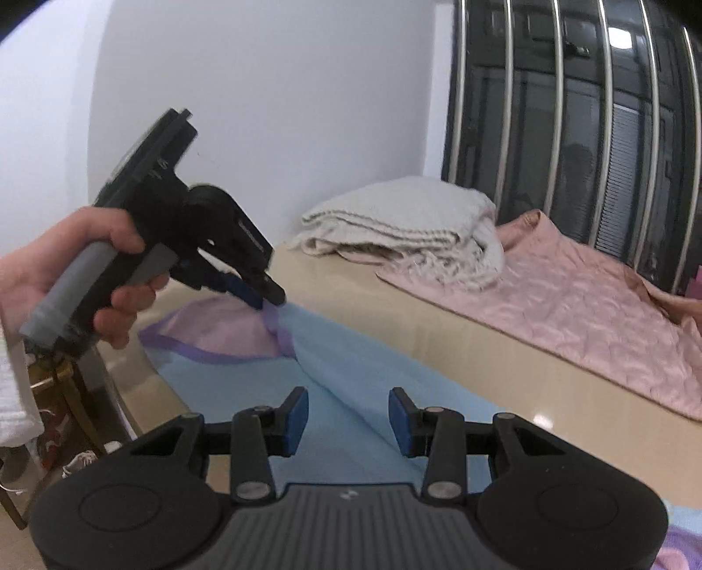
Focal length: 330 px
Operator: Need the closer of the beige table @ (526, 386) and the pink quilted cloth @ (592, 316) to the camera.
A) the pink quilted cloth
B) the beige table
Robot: B
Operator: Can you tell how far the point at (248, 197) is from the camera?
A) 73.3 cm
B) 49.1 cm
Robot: B
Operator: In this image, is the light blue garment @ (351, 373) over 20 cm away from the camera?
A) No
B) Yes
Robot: B
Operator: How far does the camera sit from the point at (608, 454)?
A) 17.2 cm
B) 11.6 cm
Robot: A
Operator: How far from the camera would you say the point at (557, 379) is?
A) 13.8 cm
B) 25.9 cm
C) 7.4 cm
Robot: B
